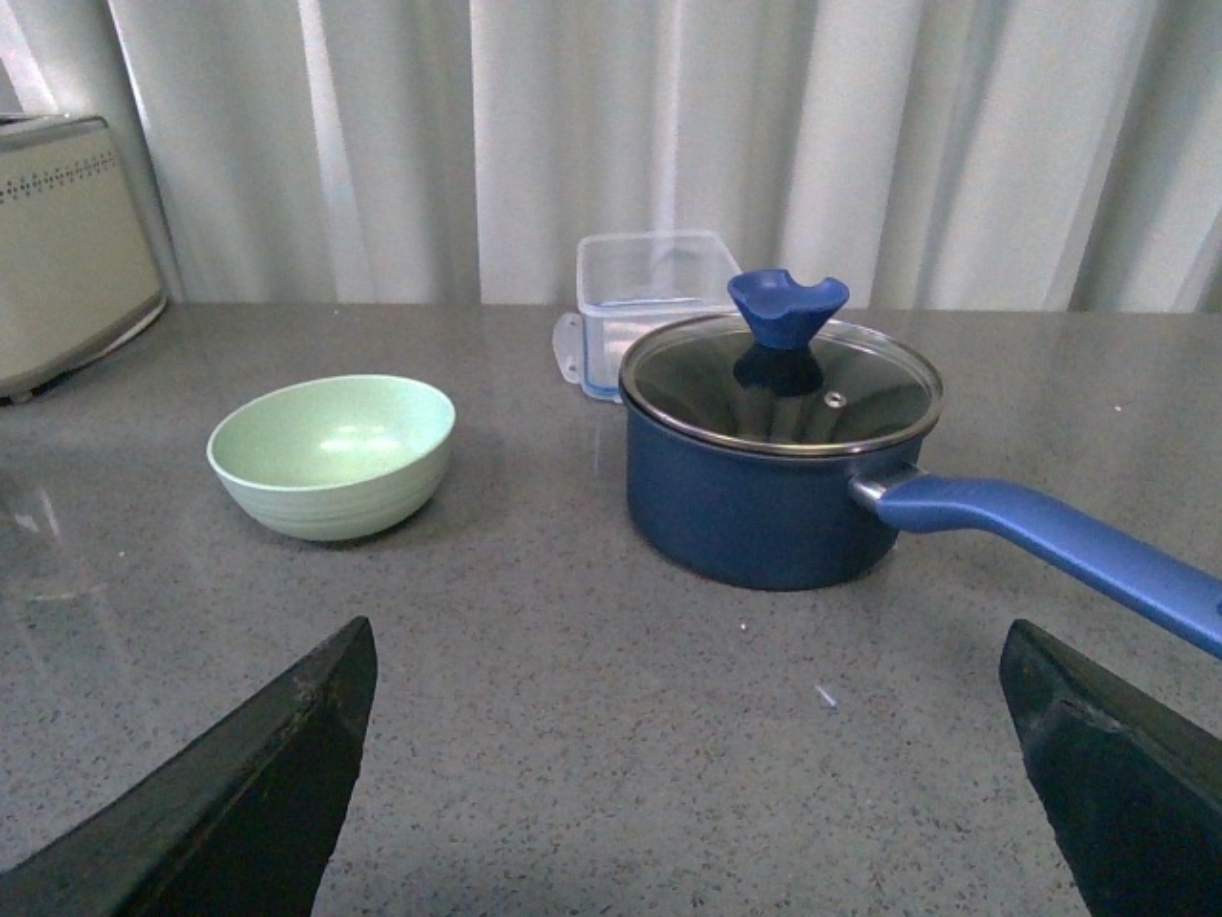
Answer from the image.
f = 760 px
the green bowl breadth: 126 mm.
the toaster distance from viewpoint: 641 mm.
